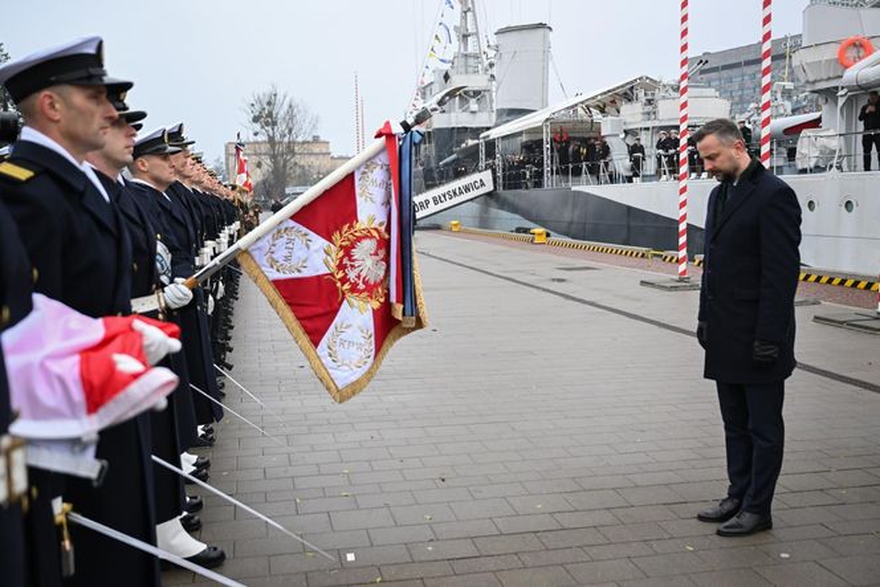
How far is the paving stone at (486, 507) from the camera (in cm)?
473.0
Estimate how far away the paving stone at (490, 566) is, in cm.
403.5
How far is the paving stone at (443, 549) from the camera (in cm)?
420.3
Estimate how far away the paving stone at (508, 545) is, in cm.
426.2
